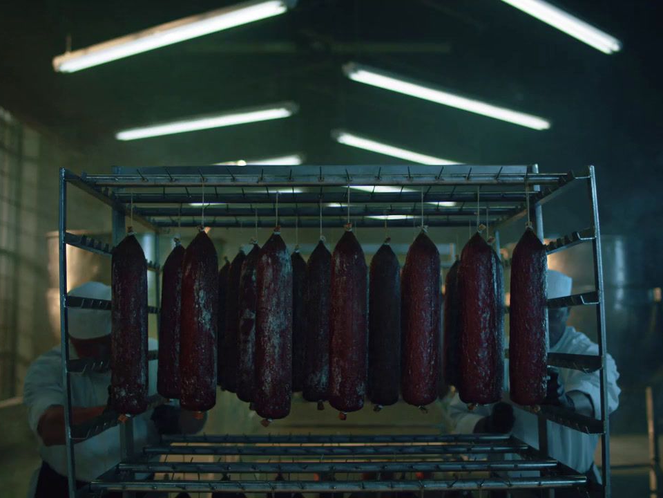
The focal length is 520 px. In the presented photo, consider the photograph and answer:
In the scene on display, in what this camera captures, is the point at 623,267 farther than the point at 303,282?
Yes

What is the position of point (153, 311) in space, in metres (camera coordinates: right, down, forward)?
(-1.00, 0.35, 2.90)

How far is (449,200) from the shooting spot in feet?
8.23

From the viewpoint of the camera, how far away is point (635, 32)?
5.00m

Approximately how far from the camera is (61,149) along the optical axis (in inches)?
237

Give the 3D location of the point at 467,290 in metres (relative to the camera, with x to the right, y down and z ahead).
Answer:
(0.57, 0.18, 2.19)

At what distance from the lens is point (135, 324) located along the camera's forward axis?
222 cm

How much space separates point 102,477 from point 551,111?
5673 mm

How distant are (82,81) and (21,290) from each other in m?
2.45

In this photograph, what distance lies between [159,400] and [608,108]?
16.6 ft

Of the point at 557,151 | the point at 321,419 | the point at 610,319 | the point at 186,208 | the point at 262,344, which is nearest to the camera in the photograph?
the point at 262,344

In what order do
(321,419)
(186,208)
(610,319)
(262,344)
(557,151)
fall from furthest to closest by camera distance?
(557,151)
(321,419)
(610,319)
(186,208)
(262,344)

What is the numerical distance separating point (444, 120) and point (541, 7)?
184cm

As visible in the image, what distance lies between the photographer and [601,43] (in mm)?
5013

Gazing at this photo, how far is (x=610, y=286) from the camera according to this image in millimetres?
4254

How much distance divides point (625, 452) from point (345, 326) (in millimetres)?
4560

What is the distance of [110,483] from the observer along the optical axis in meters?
2.07

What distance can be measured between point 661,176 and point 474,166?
136 inches

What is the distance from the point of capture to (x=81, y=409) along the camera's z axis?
2.86 meters

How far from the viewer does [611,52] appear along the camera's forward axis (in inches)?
201

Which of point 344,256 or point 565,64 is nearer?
point 344,256

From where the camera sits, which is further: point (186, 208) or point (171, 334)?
point (186, 208)

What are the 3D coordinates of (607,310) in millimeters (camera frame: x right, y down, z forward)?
(2231, 500, 4242)
